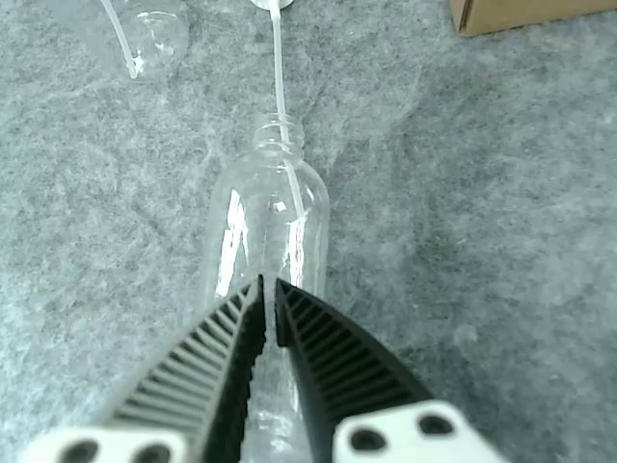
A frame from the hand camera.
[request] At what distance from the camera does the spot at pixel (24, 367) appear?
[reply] The camera sees the spot at pixel (24, 367) at a depth of 20.5 centimetres.
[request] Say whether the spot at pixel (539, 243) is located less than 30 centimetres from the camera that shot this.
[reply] yes
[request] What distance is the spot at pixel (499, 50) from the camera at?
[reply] The spot at pixel (499, 50) has a depth from the camera of 19.7 centimetres.
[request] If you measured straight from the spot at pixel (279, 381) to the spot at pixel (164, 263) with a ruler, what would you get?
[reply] A straight line from the spot at pixel (279, 381) to the spot at pixel (164, 263) would be 8.7 centimetres long.
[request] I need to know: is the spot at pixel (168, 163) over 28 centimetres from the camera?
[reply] no
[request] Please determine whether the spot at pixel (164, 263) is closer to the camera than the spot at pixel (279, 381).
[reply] no
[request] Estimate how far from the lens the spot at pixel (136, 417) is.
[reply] Measured from the camera, the spot at pixel (136, 417) is 8.7 centimetres away.
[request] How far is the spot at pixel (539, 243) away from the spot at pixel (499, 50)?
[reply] Measured in 3D, the distance from the spot at pixel (539, 243) to the spot at pixel (499, 50) is 9.0 centimetres.
